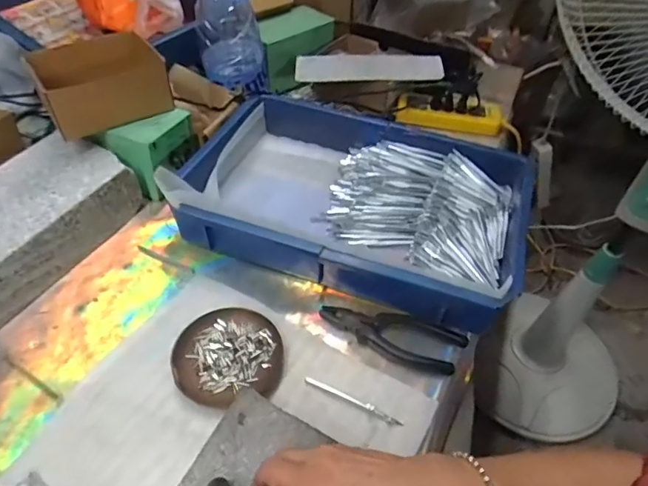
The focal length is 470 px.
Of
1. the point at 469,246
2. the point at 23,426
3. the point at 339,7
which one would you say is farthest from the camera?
the point at 339,7

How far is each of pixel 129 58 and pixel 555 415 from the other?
1.070m

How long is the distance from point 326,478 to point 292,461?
0.030 m

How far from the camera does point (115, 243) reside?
0.637 meters

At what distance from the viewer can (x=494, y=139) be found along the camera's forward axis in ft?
2.759

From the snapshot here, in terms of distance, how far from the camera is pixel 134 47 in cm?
65.1

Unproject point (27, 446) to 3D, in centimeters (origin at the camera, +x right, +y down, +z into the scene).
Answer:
(-28.9, 19.8, 46.1)

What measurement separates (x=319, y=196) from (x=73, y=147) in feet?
1.123

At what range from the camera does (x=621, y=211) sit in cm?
77.7

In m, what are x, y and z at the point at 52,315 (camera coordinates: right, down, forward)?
(-0.322, 0.086, 0.563)

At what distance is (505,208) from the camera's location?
644mm

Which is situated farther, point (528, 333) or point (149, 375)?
point (528, 333)

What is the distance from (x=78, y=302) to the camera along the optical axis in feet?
1.889

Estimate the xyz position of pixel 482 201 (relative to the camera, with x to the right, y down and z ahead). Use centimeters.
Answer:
(21.7, -5.6, 64.8)

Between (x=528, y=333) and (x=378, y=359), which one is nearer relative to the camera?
(x=378, y=359)

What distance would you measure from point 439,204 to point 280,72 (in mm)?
437

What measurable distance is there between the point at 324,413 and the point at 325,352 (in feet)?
0.223

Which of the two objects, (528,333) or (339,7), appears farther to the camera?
(528,333)

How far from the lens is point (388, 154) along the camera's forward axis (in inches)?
28.02

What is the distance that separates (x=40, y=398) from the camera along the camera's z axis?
49.5 cm

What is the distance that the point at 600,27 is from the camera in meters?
0.609

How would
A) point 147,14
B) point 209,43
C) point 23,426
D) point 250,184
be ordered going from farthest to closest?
point 147,14
point 209,43
point 250,184
point 23,426

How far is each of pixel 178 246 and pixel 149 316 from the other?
0.396ft
